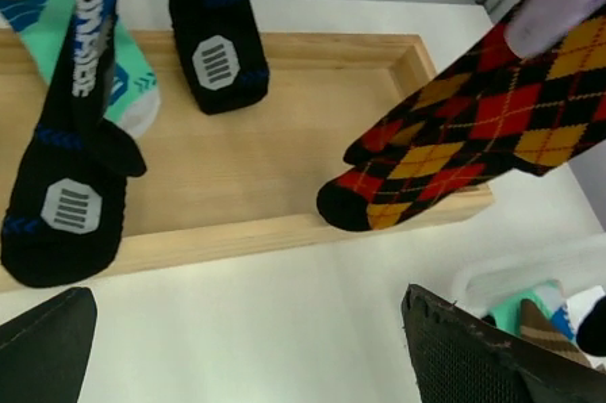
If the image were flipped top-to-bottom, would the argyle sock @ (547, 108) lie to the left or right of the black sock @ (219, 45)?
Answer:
right
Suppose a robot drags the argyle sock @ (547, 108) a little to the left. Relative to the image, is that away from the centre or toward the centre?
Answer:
toward the centre
